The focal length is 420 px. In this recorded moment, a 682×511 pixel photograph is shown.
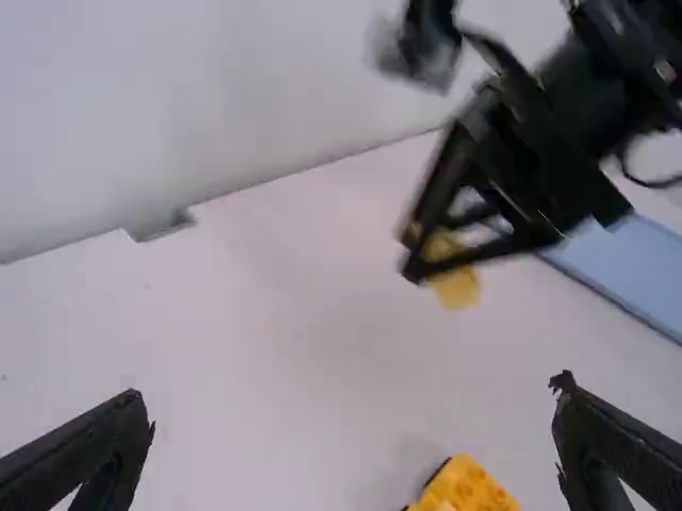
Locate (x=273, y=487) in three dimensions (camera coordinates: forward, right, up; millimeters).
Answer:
(265, -49, -146)

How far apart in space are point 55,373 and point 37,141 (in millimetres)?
186

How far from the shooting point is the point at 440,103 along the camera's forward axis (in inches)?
30.14

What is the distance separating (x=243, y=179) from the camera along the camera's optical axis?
0.522 metres

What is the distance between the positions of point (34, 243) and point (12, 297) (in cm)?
7.1

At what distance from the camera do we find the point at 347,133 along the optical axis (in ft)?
2.046

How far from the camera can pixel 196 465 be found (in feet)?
0.866

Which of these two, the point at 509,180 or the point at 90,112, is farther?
the point at 90,112

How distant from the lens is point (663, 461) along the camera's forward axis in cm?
6.3

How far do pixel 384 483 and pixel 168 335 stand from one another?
0.197 metres

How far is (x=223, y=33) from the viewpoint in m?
0.394

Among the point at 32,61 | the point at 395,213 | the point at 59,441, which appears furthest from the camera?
the point at 395,213

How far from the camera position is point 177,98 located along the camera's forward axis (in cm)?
39.8

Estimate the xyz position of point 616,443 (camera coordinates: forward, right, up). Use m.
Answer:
(0.073, 0.047, -0.033)

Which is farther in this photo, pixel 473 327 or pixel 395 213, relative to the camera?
pixel 395 213

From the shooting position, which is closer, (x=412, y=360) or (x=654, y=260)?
(x=412, y=360)

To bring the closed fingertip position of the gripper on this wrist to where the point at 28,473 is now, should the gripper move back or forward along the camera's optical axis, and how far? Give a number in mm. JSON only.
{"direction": "back", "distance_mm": 34}

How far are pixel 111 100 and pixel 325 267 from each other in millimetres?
244

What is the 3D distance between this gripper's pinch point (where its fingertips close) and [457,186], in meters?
0.129

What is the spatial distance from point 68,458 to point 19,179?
0.365 m

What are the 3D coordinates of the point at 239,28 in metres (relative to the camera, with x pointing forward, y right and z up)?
(0.402, -0.108, 0.226)

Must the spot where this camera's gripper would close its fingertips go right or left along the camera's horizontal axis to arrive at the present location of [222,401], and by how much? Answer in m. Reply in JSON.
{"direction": "left", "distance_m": 0.093}

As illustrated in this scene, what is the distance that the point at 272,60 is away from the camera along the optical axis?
17.73 inches

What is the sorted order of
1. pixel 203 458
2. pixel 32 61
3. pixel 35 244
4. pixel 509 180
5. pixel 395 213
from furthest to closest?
pixel 395 213 > pixel 35 244 > pixel 32 61 > pixel 203 458 > pixel 509 180

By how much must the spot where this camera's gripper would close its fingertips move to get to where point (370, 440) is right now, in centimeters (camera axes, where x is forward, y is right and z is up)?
(20.8, 1.4, -9.8)

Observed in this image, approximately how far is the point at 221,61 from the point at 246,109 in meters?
0.064

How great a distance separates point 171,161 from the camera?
432 millimetres
